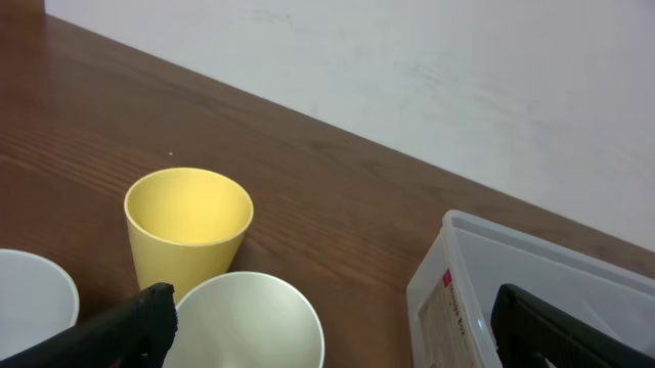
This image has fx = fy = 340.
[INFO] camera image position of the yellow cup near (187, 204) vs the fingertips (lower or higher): Higher.
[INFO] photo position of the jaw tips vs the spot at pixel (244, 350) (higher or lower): Higher.
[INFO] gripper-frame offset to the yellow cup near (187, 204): 11.4 cm to the left, 5.3 cm down, 15.3 cm forward.
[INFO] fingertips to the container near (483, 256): 26.7 cm.
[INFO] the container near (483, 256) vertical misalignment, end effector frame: 12.7 cm down.
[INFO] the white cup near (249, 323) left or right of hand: Left.
